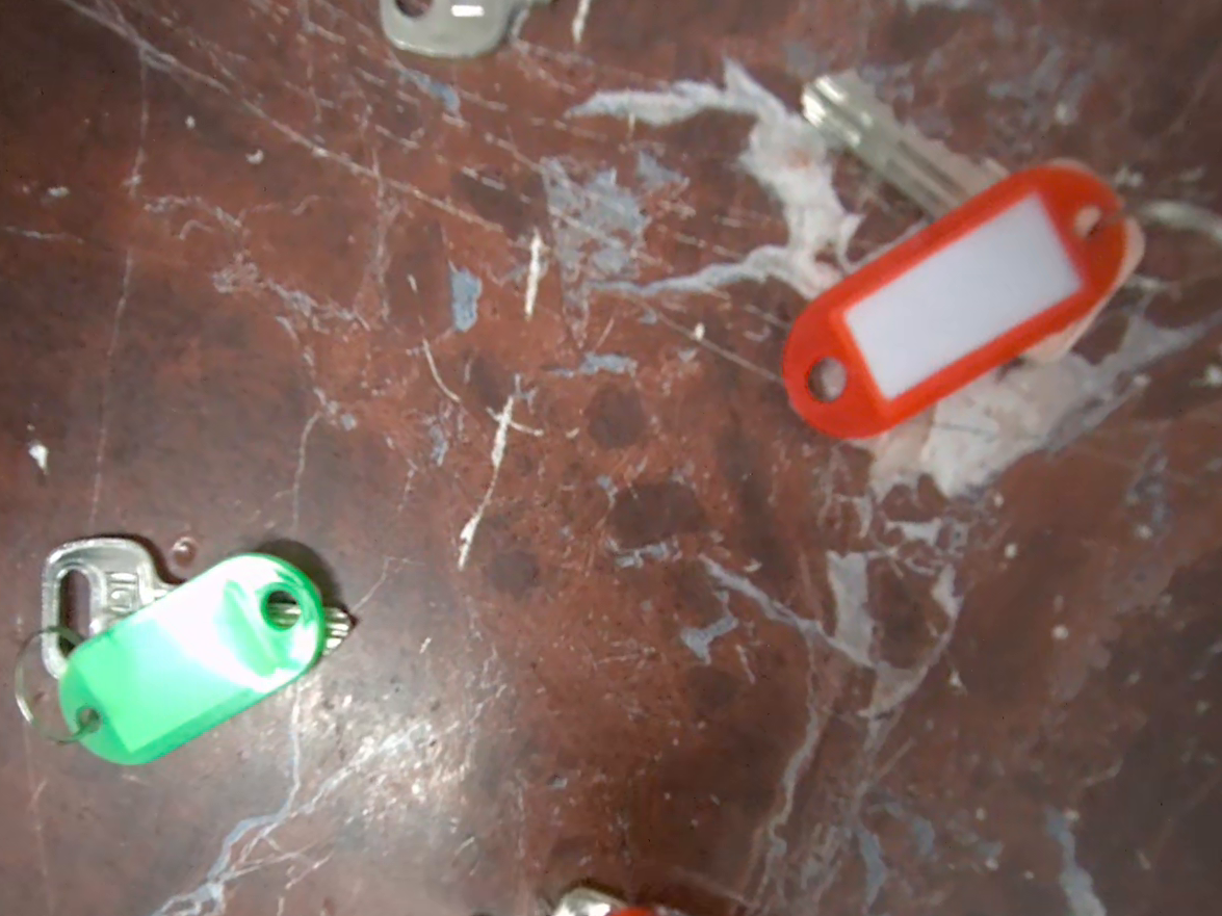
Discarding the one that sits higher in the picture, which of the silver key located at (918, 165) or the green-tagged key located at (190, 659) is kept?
the green-tagged key
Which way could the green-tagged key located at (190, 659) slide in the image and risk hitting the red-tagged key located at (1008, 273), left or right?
right
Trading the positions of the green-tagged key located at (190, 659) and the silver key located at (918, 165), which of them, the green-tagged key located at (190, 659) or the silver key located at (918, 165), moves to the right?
the green-tagged key
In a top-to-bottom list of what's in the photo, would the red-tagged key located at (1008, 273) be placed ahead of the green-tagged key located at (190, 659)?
yes
